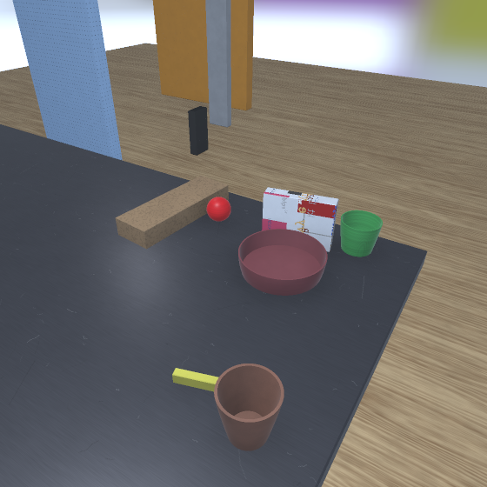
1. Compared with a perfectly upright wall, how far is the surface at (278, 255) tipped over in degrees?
90
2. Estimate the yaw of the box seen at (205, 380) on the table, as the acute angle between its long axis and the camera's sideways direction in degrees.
14
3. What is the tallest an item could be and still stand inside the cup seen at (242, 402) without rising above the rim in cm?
6
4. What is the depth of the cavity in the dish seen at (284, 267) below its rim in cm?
3
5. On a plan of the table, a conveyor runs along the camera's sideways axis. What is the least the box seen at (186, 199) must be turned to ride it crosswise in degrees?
37
